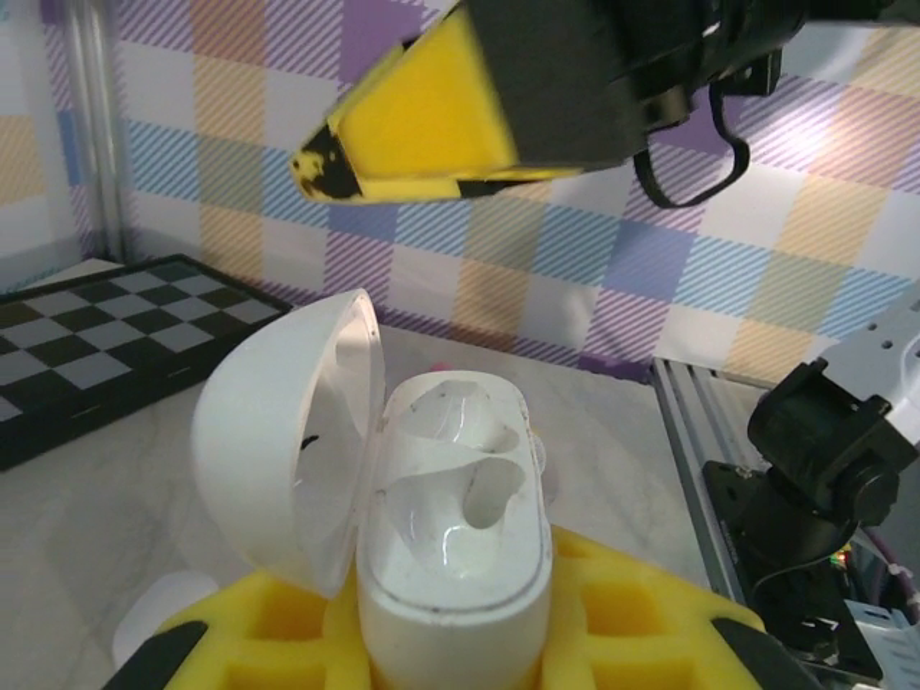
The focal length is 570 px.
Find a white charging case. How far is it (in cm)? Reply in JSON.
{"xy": [314, 475], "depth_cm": 6.4}
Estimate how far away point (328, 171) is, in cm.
18.9
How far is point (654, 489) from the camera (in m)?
0.491
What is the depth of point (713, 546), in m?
0.434
